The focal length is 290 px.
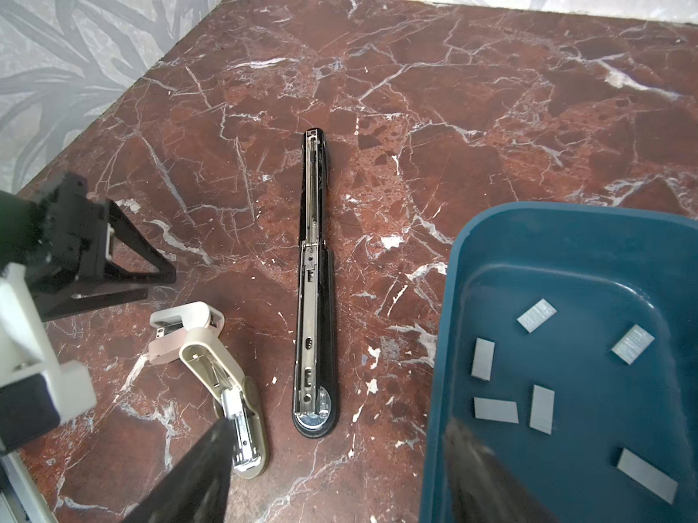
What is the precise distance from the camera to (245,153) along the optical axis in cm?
37.8

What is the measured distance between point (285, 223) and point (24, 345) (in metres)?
0.214

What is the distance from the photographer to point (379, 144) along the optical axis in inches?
13.58

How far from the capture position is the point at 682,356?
20.4 cm

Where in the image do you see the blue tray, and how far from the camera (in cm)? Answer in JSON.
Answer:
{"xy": [449, 317], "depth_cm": 18.3}

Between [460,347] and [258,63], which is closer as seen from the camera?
[460,347]

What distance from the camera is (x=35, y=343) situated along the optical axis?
0.512 feet

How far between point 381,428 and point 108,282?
8.49 inches

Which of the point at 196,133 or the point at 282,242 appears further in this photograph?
the point at 196,133

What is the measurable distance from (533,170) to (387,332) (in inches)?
8.17

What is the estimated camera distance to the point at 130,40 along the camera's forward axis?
0.530 metres

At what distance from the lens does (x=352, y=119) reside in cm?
37.1

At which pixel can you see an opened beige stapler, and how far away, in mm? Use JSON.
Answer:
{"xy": [226, 393], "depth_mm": 228}

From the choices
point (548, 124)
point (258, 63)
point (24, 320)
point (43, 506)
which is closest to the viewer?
point (24, 320)

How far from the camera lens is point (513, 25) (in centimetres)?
39.4

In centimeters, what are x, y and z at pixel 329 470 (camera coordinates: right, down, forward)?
(-1.5, 14.4, 21.5)

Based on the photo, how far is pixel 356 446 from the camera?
22.0cm

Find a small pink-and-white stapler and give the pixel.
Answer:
(180, 330)

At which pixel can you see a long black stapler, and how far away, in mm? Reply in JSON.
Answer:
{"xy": [314, 294], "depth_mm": 248}

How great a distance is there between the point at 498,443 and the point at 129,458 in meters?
0.292

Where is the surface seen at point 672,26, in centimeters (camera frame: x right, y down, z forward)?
(35.7, -24.4, 34.7)
